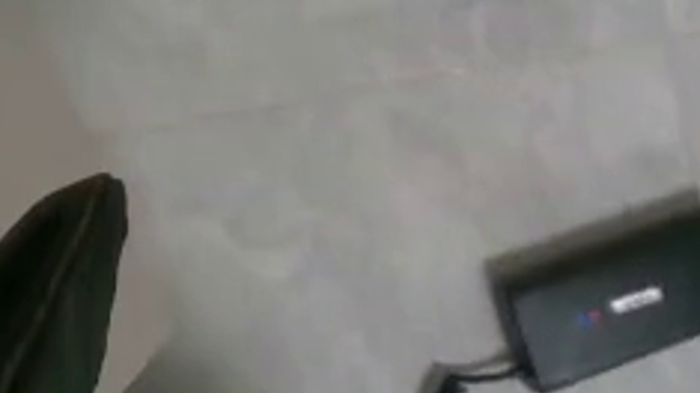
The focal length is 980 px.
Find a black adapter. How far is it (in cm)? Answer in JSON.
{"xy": [627, 293], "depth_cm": 77.5}
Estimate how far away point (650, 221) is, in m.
0.830
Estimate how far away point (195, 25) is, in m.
0.766
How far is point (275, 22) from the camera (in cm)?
77.7
